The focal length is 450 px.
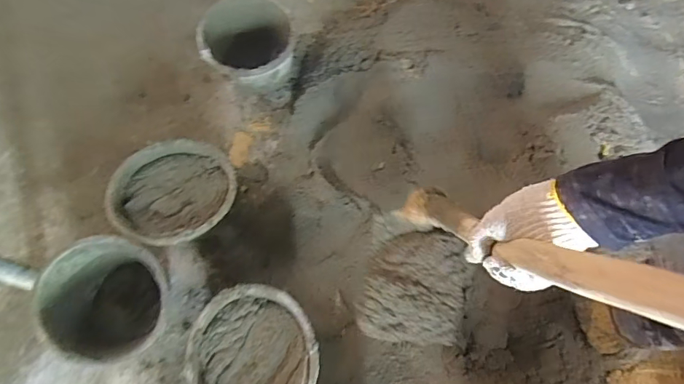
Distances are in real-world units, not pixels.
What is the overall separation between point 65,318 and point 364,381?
616 mm

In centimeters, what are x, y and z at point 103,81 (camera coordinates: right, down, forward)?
(-64.7, -30.1, 120.8)

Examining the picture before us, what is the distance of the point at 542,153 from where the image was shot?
1082mm

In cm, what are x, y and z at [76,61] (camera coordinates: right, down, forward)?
(-71.4, -35.2, 120.0)

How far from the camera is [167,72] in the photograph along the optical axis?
1.249 meters

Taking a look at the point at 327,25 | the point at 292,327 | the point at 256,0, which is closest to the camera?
the point at 292,327

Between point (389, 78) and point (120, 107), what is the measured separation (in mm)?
719

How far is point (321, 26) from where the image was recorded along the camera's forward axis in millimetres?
1289

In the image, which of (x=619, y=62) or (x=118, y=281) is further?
(x=619, y=62)

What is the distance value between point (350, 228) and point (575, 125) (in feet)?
1.964

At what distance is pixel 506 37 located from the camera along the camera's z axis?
1168 millimetres

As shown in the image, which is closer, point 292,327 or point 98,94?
point 292,327

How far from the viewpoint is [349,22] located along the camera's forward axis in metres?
1.283

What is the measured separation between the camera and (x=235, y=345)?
2.820 feet

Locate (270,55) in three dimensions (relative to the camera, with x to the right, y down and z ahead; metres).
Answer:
(-0.195, -0.373, 1.219)

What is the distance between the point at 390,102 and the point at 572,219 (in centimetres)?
79.0

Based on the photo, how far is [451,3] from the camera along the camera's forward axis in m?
1.252

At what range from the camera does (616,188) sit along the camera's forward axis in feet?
1.272

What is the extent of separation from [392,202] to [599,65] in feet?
2.172

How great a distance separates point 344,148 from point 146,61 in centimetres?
61.8

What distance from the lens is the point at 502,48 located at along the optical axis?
44.97 inches

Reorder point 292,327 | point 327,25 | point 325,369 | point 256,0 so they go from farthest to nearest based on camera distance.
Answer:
1. point 327,25
2. point 256,0
3. point 325,369
4. point 292,327

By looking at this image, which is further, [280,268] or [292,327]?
[280,268]
